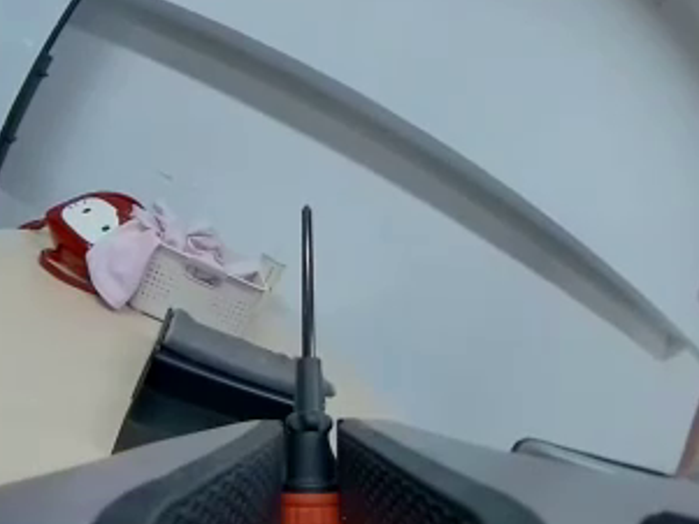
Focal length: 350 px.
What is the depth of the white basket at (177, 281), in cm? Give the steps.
True size ≈ 22.5 cm
Opposite edges: (144, 273), (264, 298)
Size in the image = √((264 − 144)² + (298 − 273)²) = 123 px
Depth = focal length × true size ÷ size in the image = 350 × 22.5 ÷ 123 = 64.0 cm
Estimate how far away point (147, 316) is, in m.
0.61
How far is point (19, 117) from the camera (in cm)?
78.8
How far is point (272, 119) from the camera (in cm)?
110.4
